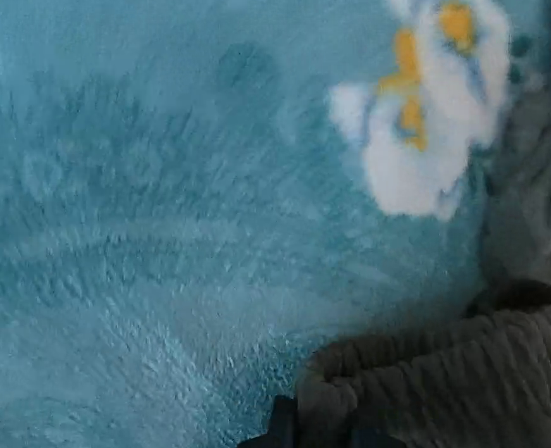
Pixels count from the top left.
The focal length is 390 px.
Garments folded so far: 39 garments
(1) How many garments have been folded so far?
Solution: 39 garments
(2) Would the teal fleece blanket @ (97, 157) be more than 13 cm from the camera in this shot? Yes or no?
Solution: No.
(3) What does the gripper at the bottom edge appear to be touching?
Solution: dark ribbed fabric
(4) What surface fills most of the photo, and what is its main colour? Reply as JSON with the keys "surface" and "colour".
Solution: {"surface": "plush fabric", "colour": "blue"}
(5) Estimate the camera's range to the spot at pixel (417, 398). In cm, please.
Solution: 11.7 cm.
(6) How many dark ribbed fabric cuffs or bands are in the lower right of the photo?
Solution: There is one dark ribbed band.
